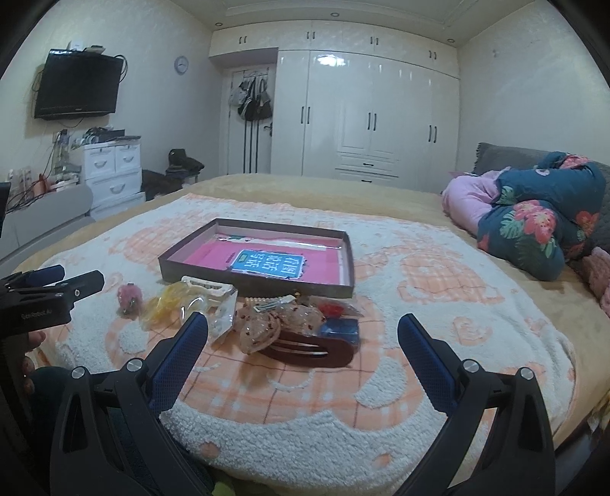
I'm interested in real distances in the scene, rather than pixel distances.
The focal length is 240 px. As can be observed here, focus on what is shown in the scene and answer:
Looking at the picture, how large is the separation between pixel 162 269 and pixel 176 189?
5.471 feet

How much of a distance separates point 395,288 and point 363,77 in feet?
9.378

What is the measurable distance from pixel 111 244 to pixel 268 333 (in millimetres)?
486

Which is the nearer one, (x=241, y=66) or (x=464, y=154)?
(x=464, y=154)

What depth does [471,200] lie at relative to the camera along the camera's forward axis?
0.731m

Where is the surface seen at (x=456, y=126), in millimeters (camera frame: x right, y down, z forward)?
(1961, -1581, 2193)

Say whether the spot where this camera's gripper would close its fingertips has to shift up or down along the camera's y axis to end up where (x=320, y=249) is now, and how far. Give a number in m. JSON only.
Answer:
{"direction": "up", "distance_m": 0.039}

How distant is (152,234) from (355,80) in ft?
9.225

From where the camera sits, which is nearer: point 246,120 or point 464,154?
point 464,154

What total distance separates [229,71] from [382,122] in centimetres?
245.1

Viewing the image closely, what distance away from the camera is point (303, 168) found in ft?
8.963

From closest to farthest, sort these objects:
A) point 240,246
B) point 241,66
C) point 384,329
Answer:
point 384,329, point 240,246, point 241,66

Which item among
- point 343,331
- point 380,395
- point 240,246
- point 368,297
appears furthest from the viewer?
point 240,246

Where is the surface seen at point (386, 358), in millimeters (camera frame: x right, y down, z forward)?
(91, 116, 223)

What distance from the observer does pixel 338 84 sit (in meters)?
2.251

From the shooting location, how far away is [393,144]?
2.459 meters

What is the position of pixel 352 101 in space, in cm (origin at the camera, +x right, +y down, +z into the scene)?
(58.4, -177.0, 232.0)

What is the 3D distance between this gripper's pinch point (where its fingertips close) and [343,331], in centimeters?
12.6

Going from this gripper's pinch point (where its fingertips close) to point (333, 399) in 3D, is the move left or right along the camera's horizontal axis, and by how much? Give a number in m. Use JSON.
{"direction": "right", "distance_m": 0.026}

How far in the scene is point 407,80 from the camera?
2.084 m

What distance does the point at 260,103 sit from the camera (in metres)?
2.839

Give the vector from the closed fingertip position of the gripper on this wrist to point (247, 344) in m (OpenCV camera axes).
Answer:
(-0.048, 0.043, 0.055)

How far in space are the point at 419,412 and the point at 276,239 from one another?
1.421 ft

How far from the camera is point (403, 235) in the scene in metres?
0.611

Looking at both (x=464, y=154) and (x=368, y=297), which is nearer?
(x=368, y=297)

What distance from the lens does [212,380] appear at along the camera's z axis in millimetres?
182

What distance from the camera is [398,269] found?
16.54 inches
